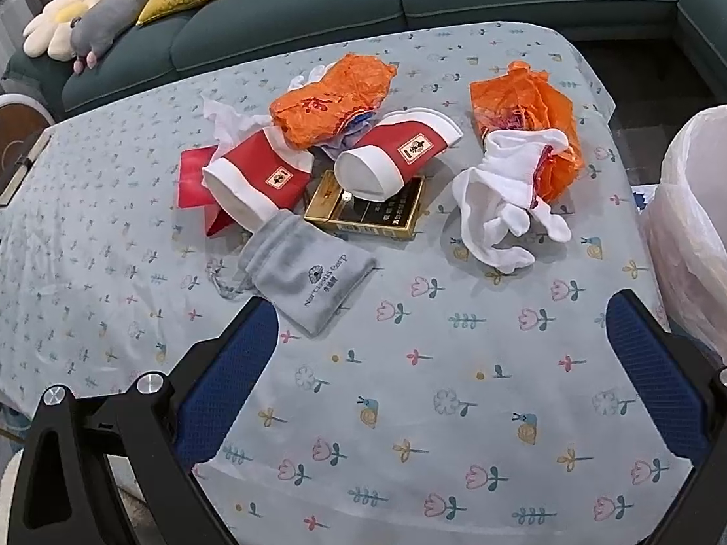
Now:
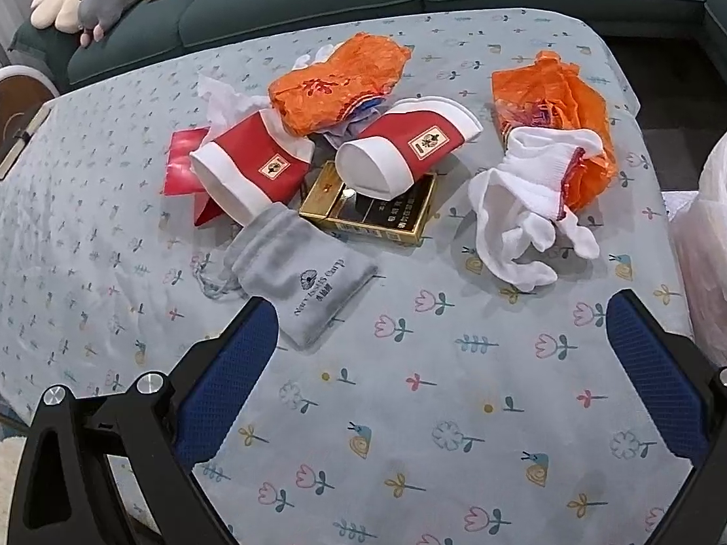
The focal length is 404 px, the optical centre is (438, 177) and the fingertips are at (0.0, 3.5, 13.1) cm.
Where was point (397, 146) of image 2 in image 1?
[388, 153]
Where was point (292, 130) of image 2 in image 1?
[293, 144]
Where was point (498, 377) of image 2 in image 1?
[488, 349]
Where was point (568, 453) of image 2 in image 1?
[554, 413]
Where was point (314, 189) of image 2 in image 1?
[316, 196]
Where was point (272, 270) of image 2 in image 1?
[282, 269]
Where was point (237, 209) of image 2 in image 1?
[248, 217]
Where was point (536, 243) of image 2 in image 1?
[513, 229]
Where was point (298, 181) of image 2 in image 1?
[301, 190]
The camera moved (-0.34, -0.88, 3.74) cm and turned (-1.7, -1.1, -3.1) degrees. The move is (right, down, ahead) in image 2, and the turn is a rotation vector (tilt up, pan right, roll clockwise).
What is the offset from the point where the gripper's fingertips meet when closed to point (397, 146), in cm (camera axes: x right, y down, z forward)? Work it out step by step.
Match in image 1: (388, 153)
Lens distortion: small
Without the rotation = (388, 153) rotated by (1.7, 1.1, 3.1) degrees = (397, 139)
Shift in y = 139 - 146 = -7 px, too small to triangulate
Depth ~ 25.8 cm
Right of the camera = (x - centre x) * depth / focal length = (397 - 438) * 25.8 / 404 = -2.6 cm
Down from the camera = (y - centre y) * depth / focal length = (146 - 177) * 25.8 / 404 = -2.0 cm
From the fingertips = (right, down, depth) - fingertips = (-2.6, -2.0, 25.8) - (0.0, 3.5, 13.1) = (-2.6, -5.5, 12.7) cm
If I closed now, would that point be between the fingertips? no
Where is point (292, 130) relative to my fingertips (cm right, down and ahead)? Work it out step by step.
Match in image 1: (293, 144)
Lens distortion: small
Without the rotation = (293, 144) rotated by (1.7, 1.1, 3.1) degrees = (304, 125)
Shift in x = 304 - 292 = 12 px
Pixels from centre = 304 - 438 = -134 px
Depth = (focal length * move right - pixels from centre * move ahead) / shift = (404 * (-0.34) - (-134) * 3.74) / 12 = (-137.36 - (-501.16)) / 12 = 363.8 / 12 = 30.3 cm
Right of the camera ~ -11.6 cm
Down from the camera ~ -3.7 cm
From the fingertips = (right, down, depth) - fingertips = (-11.6, -3.7, 30.3) - (0.0, 3.5, 13.1) = (-11.6, -7.2, 17.2) cm
If I closed now, would that point be between the fingertips? no
